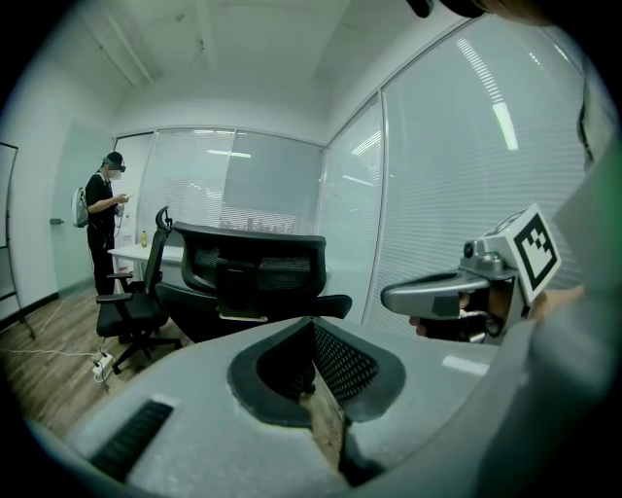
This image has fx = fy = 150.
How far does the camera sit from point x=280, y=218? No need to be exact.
About 186 centimeters from the camera.
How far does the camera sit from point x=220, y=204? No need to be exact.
About 161 centimeters from the camera.
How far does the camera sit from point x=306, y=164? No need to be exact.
About 187 centimeters from the camera.
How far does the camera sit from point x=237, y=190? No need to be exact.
About 166 centimeters from the camera.
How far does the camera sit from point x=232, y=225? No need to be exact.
About 170 centimeters from the camera.
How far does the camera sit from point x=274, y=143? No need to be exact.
About 170 centimeters from the camera.
